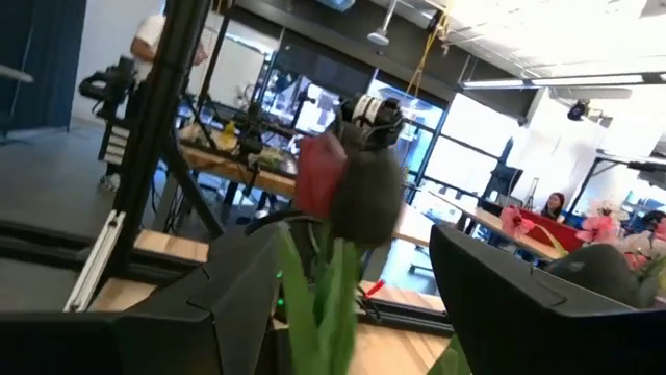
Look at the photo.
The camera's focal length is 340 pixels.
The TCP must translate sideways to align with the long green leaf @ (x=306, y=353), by 2.3 cm to the left.
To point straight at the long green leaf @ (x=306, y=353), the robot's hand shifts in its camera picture down.
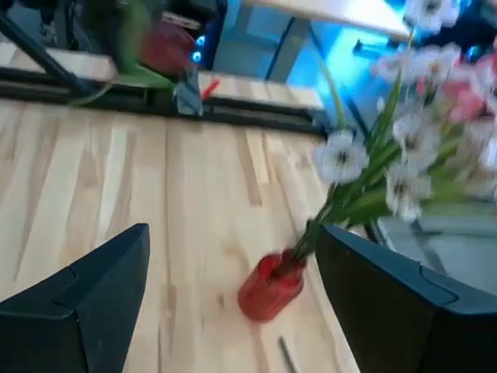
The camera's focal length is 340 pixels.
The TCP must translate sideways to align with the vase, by 5.7 cm to the right.
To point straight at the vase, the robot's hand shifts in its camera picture down.
